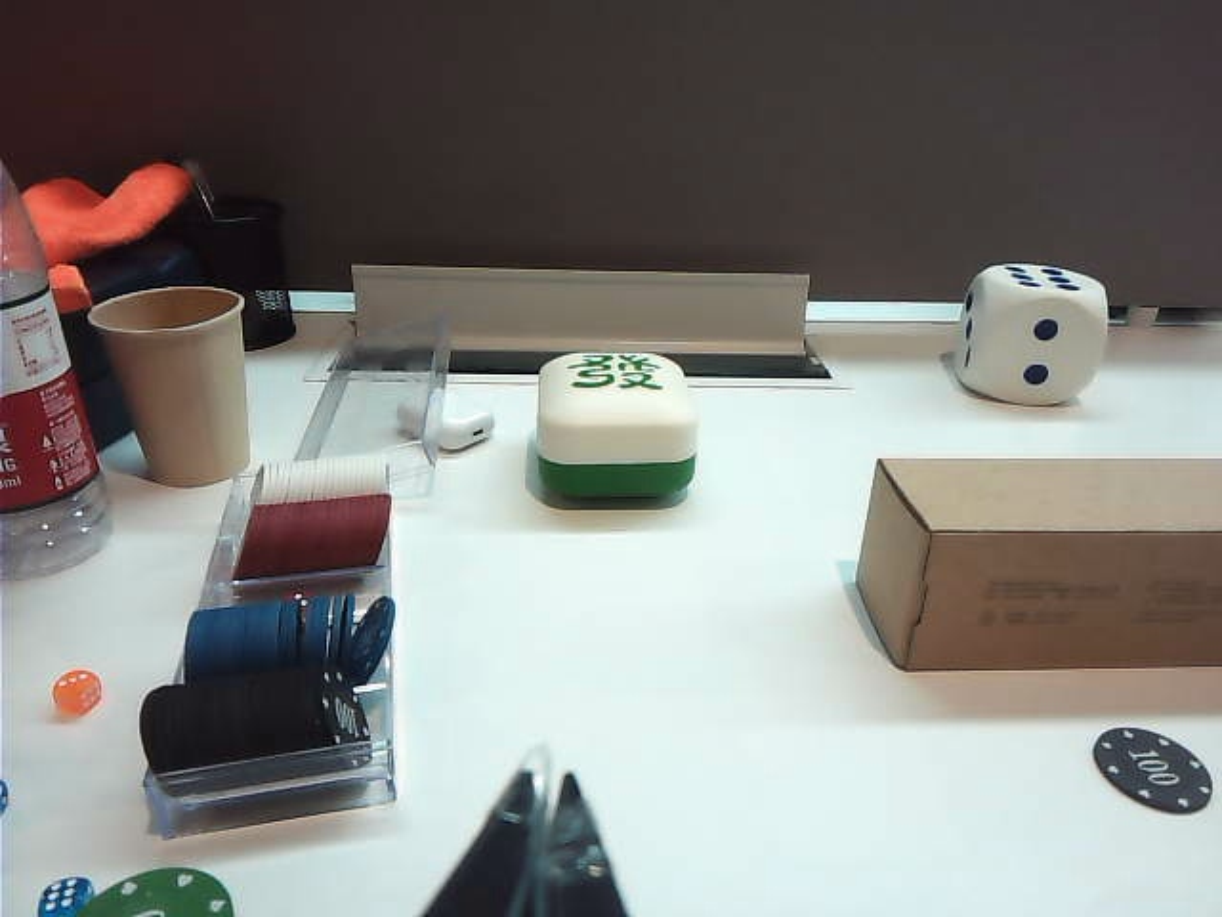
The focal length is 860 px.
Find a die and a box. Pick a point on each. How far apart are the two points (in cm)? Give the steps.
Die: at (1033, 323), depth ≈ 58.1 cm
Box: at (999, 562), depth ≈ 33.7 cm
Offset across the image ≈ 18.3 cm
Depth offset = 58.1 - 33.7 = 24.4 cm
Total distance = sqrt(offset across the image^2 + depth offset^2) = sqrt(18.3^2 + 24.4^2) = 30.5 cm
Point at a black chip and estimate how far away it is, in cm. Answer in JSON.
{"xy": [1152, 768], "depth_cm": 31.3}
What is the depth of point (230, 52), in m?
0.640
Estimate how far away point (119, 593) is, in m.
0.390
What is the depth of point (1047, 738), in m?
0.326
